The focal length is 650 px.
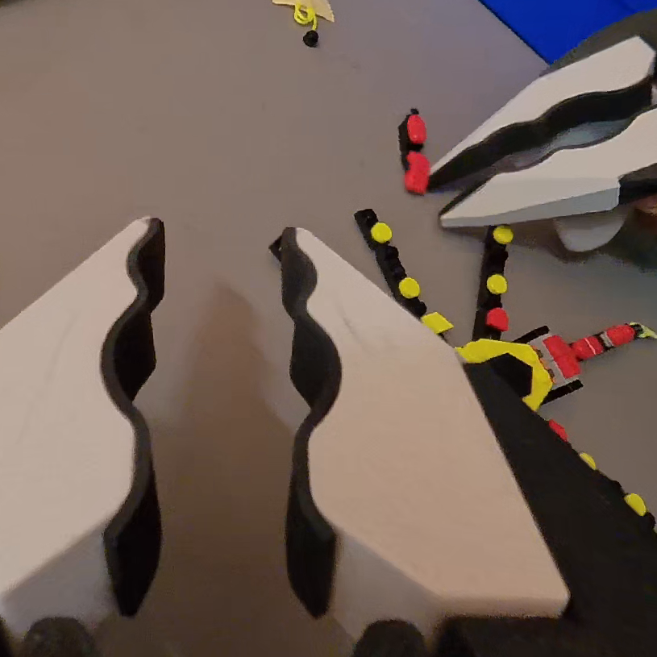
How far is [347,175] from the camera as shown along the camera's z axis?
271 millimetres

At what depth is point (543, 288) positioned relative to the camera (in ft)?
1.002

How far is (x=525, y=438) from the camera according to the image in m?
0.087

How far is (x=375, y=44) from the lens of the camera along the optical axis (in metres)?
0.325

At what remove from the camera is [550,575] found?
7.2 cm

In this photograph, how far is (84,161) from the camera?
20.5 centimetres

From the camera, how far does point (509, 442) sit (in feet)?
0.283

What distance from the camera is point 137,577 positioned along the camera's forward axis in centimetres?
7.2

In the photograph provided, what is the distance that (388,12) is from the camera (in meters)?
0.345
